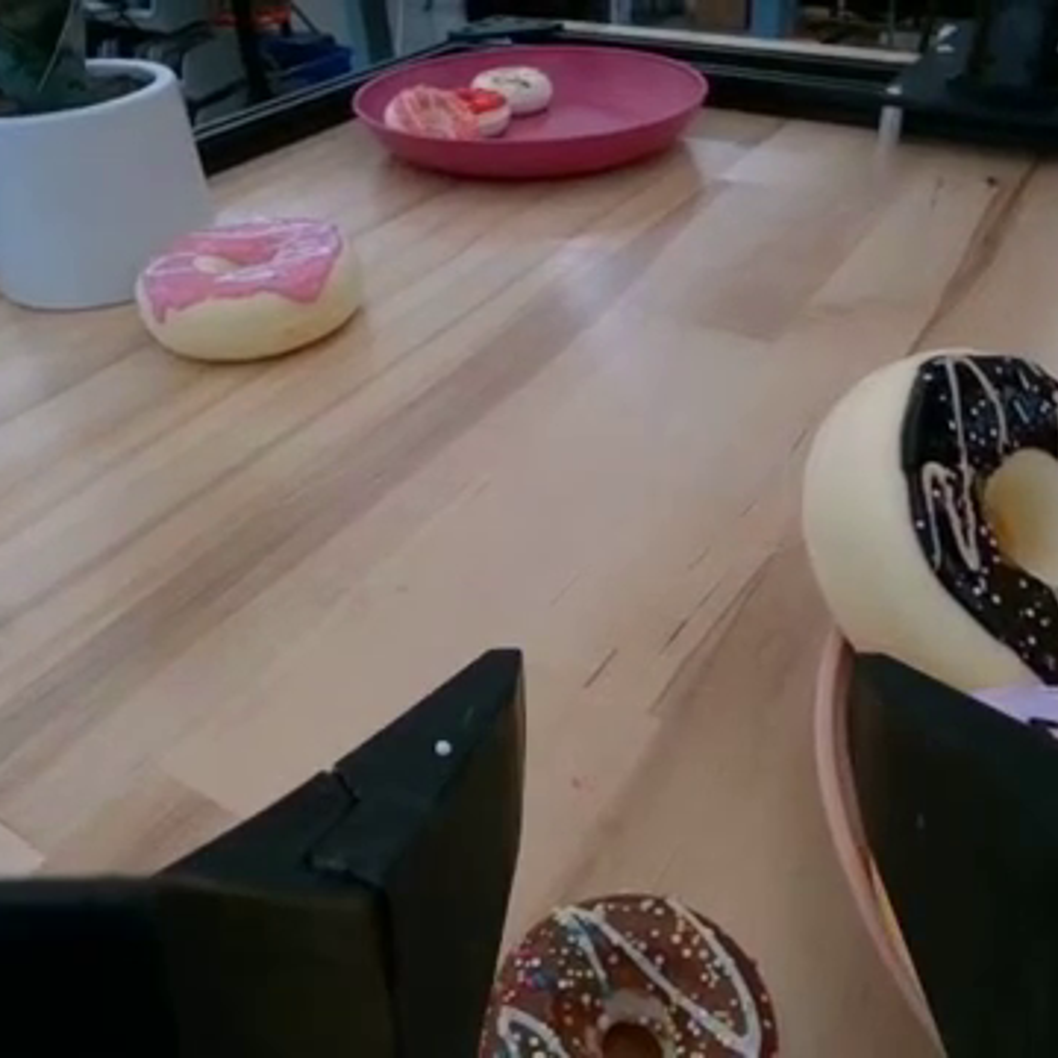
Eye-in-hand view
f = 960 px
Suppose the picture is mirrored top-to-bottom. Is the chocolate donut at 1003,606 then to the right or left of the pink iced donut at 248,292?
right

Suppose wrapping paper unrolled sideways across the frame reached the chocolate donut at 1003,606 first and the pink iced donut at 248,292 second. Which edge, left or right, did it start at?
right

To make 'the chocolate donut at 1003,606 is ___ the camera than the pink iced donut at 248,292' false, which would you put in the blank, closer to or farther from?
farther from

